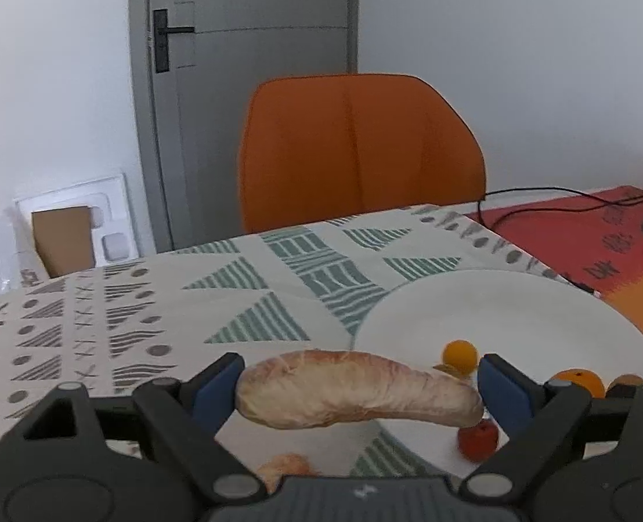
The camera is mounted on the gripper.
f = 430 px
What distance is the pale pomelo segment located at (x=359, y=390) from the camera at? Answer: Roughly 123 mm from the viewpoint.
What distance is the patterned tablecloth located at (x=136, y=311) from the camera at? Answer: Roughly 352 mm from the viewpoint.
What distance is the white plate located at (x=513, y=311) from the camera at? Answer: Roughly 305 mm from the viewpoint.
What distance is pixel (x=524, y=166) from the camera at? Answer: Roughly 976 mm from the viewpoint.
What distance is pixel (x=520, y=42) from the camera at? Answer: Roughly 873 mm from the viewpoint.
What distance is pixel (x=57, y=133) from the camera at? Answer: Roughly 1299 mm from the viewpoint.
